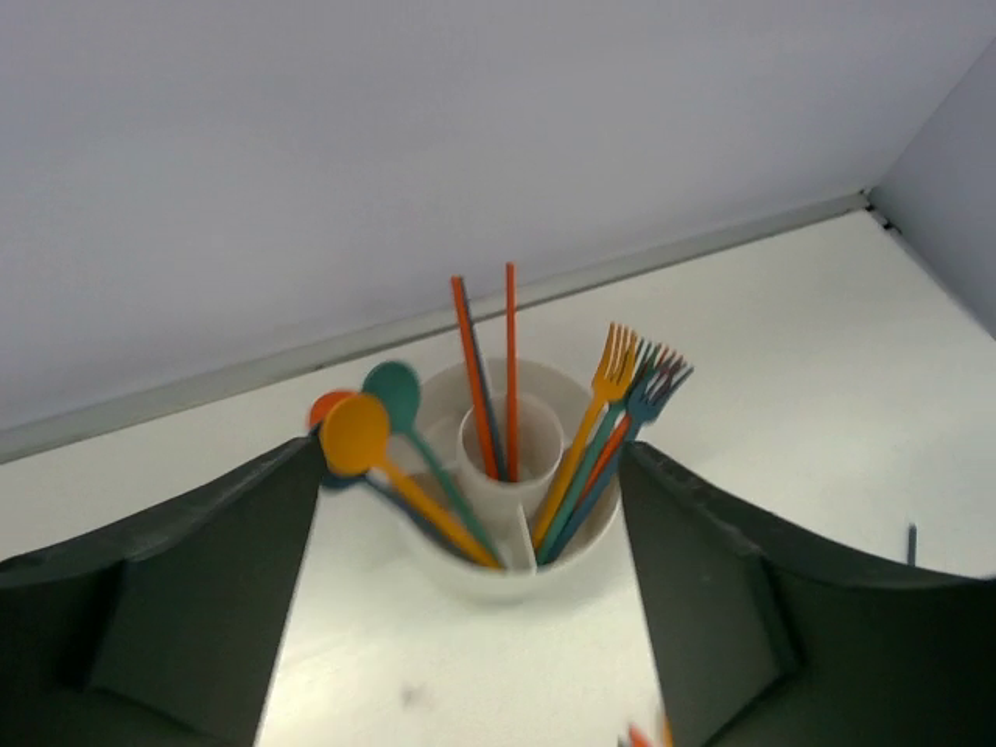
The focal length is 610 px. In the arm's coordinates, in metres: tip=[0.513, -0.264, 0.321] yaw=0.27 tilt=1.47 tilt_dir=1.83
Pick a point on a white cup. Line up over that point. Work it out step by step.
White cup: at (495, 501)
Going straight down, the gripper lands at: (430, 661)
Offset right in the image ≈ 0.030 m
Offset up in the image ≈ 0.070 m
Image right, in the arm's axes = (cos(yaw), sin(yaw)) = (cos(0.27), sin(0.27)) = (0.964, 0.267)
Image up, in the arm's axes = (-sin(yaw), cos(yaw)) = (-0.267, 0.964)
Move = offset right × image right + offset up × image up = 0.030 × (0.964, 0.267) + 0.070 × (-0.267, 0.964) = (0.010, 0.075) m
Goal = tip + move = (0.513, -0.264) + (0.010, 0.075) = (0.523, -0.189) m
Length of the move = √(0.010² + 0.075²) = 0.076 m
Already lined up (within 0.02 m)? 0.076 ≥ 0.02, so no
